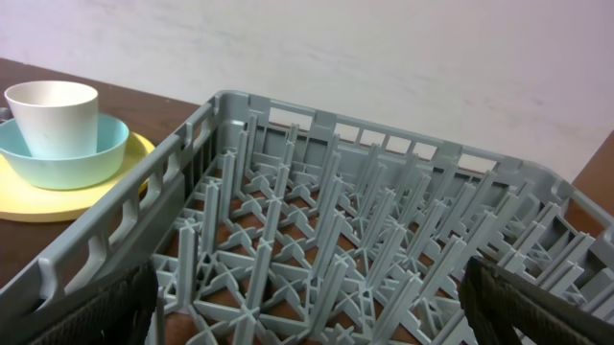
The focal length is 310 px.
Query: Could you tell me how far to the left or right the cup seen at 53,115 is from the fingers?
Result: From here, 0.244 metres to the left.
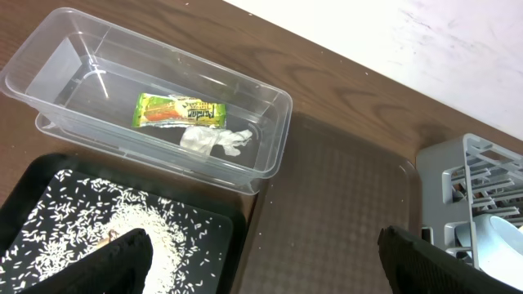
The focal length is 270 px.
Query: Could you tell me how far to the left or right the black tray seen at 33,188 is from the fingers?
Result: From here, 0.289 metres to the left.
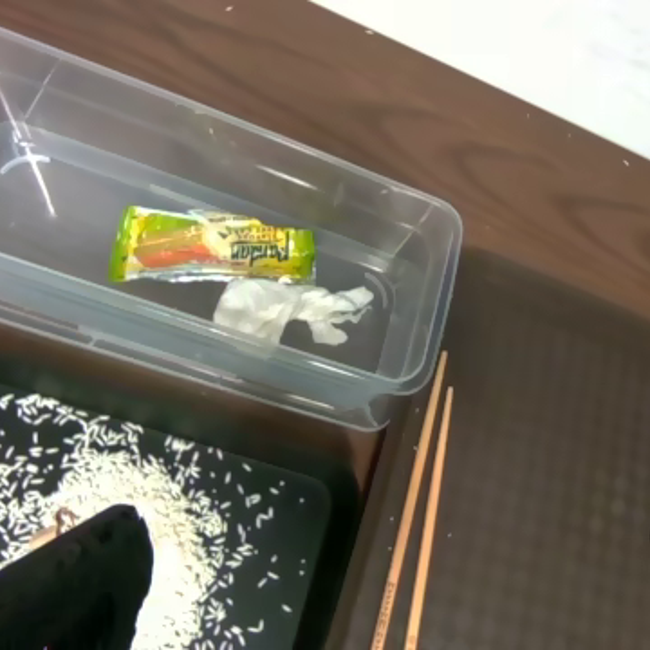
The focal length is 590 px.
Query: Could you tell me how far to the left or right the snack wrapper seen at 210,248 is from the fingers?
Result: From here, 0.132 metres to the left.
